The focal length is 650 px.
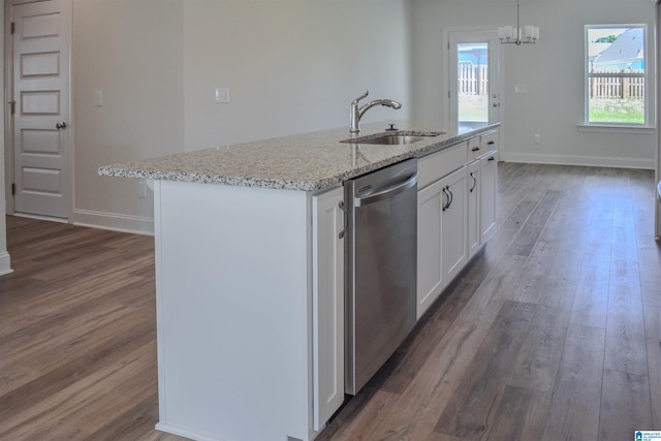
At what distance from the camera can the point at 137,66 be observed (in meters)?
4.99

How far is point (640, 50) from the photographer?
8.79 m

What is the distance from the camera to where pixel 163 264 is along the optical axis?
6.93ft

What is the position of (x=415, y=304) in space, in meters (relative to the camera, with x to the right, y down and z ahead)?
(0.37, 0.37, 2.85)

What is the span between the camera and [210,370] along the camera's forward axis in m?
2.09

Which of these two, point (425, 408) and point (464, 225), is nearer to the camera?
point (425, 408)

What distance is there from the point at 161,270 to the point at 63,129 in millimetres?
3961

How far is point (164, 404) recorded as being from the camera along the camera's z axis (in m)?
2.18

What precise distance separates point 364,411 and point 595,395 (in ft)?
2.78

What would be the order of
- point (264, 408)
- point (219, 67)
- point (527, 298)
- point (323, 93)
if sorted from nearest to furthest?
point (264, 408)
point (527, 298)
point (219, 67)
point (323, 93)

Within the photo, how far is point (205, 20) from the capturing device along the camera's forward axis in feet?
16.0

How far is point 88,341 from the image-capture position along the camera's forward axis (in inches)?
114

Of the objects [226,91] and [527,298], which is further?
[226,91]

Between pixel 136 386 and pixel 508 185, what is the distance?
591 centimetres

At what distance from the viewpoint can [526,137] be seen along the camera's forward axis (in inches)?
377

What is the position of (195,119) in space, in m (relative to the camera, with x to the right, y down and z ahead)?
(-1.03, -0.77, 4.94)

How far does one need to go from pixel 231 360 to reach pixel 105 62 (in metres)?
3.85

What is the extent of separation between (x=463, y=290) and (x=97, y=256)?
249 cm

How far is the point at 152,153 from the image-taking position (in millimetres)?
4992

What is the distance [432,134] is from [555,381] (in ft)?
5.52

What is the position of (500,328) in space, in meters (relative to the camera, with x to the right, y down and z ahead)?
(0.80, 0.51, 3.04)

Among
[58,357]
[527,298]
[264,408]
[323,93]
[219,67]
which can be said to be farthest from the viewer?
[323,93]

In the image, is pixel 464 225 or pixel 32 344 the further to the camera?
pixel 464 225
